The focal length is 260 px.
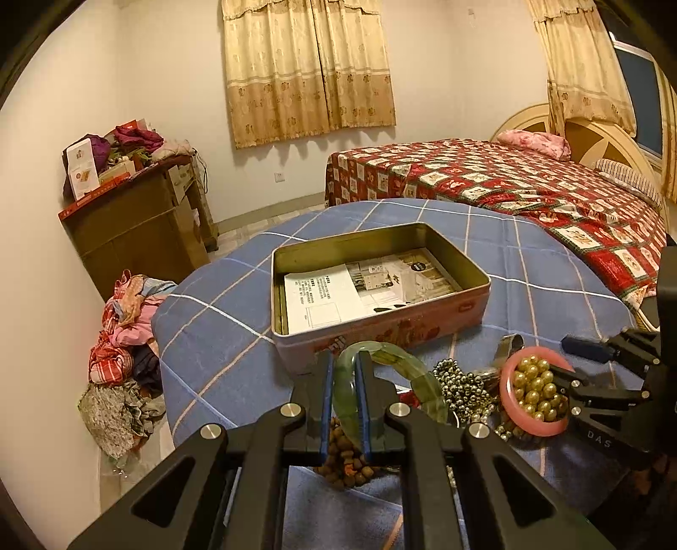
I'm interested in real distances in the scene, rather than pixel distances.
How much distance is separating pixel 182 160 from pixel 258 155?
88.8cm

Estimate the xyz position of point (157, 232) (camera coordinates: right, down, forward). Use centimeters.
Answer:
(-80.6, -26.1, 91.6)

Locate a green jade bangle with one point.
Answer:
(406, 372)

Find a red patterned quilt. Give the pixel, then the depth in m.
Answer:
(508,182), 0.592 m

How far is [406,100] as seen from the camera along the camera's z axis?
80.75 inches

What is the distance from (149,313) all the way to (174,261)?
0.916ft

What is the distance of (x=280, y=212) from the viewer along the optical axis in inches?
90.03

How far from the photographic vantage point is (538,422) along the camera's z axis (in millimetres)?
121

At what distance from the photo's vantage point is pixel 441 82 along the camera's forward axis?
78.97 inches

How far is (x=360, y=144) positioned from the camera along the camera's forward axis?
220.8cm

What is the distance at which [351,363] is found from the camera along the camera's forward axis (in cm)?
11.3

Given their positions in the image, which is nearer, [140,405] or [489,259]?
[489,259]

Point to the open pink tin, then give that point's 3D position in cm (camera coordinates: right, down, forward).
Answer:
[423, 328], at (7.1, 3.2, 21.4)

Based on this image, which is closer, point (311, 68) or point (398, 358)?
point (398, 358)

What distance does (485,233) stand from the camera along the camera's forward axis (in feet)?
1.229

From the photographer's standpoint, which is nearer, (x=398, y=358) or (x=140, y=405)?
(x=398, y=358)

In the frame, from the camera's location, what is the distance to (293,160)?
2.075 metres

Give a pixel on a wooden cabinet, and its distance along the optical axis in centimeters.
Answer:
(140,216), 84.2 centimeters

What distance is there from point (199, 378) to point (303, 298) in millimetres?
144

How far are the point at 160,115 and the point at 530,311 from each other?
96.67 inches

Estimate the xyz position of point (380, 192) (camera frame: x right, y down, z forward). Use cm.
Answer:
(16.2, -40.8, 101.0)
